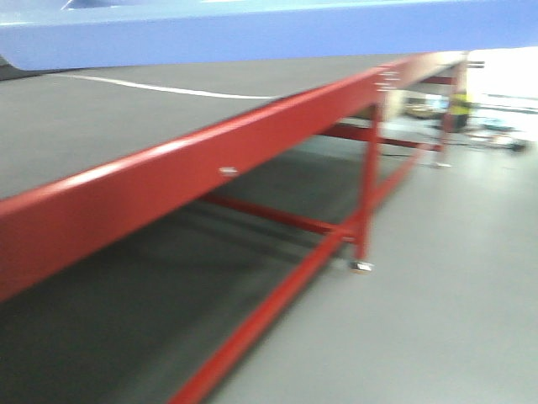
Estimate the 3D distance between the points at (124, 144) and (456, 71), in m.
2.408
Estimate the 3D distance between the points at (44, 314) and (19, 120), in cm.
91.5
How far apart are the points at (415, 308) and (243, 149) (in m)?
0.990
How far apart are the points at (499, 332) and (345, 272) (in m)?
0.565
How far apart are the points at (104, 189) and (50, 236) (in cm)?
8.5
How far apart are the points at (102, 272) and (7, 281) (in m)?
1.342
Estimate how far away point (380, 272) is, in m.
1.651
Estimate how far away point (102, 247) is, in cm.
53.0
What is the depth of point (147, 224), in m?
0.586
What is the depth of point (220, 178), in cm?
71.0
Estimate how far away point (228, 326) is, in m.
1.384
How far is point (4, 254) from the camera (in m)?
0.429
